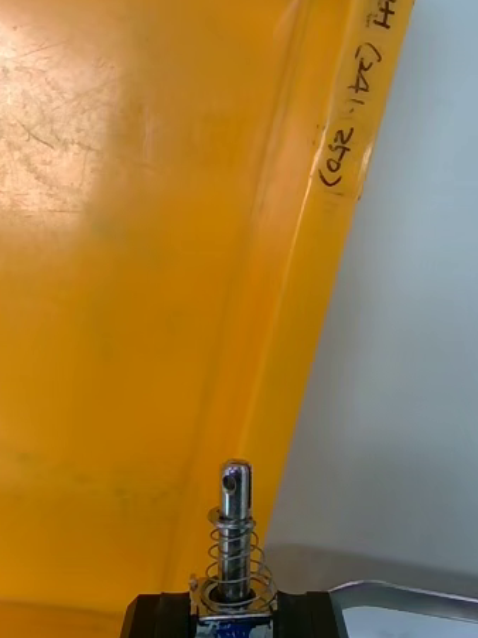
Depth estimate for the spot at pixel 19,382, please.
22.0 centimeters, roughly.
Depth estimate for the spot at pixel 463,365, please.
24.4 centimeters, roughly.
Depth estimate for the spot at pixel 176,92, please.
20.9 centimeters, roughly.
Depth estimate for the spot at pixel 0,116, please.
20.3 centimeters, roughly.
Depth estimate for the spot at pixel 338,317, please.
23.3 centimeters, roughly.
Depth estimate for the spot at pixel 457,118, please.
22.6 centimeters, roughly.
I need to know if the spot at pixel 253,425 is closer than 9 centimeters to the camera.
no
